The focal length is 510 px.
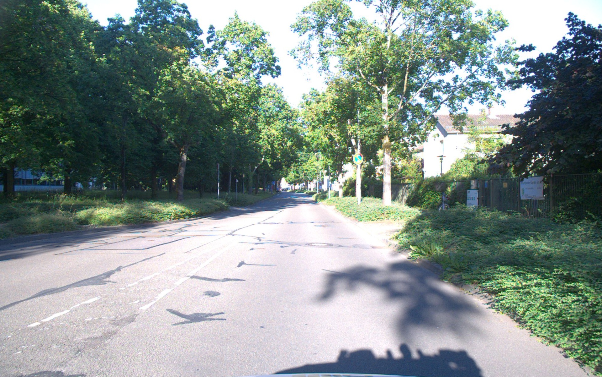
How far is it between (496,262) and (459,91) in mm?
16884

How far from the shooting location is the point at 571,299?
5368 millimetres

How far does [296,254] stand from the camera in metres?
11.7

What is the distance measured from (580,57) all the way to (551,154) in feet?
11.3

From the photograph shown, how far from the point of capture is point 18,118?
29.0 meters

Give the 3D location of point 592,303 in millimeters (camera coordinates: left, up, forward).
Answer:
(-2837, -1109, 5012)

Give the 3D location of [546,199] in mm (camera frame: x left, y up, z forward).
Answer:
(-8025, -433, 16896)

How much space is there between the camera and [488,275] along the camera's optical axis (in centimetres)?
762

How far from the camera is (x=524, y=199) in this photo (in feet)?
60.9

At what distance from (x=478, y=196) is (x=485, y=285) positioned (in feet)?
52.7

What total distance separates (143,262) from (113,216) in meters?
12.4

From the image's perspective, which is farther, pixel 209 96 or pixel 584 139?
pixel 209 96

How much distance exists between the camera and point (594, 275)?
209 inches

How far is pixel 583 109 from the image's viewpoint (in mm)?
14821

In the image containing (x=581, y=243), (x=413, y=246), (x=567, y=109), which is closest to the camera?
(x=581, y=243)

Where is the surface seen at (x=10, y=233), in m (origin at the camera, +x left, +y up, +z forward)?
(9.42, -1.47, 16.15)

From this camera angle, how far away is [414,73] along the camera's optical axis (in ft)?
79.3

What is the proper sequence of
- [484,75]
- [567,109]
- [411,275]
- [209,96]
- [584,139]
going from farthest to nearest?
1. [209,96]
2. [484,75]
3. [567,109]
4. [584,139]
5. [411,275]

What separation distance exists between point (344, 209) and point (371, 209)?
6989 mm

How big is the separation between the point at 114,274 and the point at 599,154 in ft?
41.2

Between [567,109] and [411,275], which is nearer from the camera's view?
[411,275]

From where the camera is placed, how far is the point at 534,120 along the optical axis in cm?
1539

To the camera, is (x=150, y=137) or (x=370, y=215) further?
(x=150, y=137)
